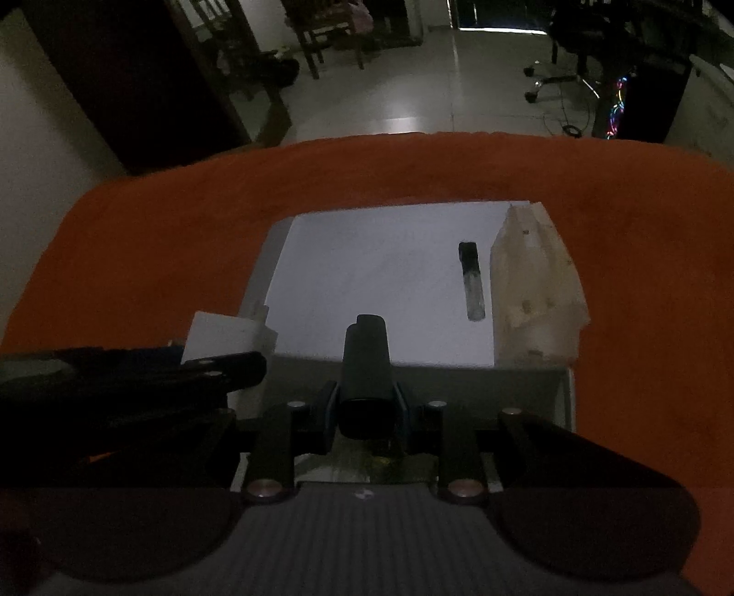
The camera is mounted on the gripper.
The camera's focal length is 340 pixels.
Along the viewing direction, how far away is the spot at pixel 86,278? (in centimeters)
57.4 cm
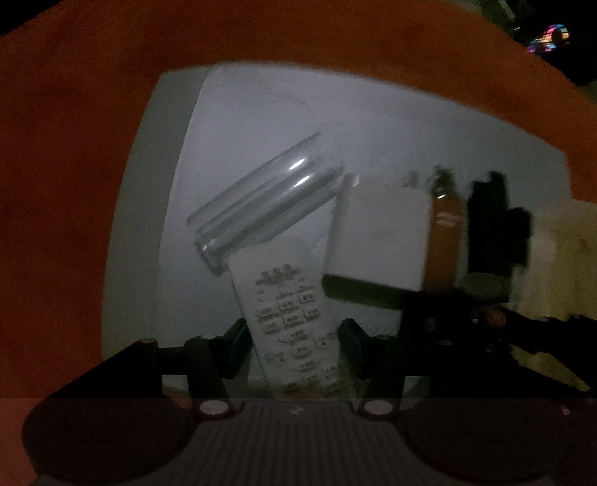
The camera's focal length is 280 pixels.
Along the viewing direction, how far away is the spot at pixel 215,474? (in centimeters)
3.5 cm
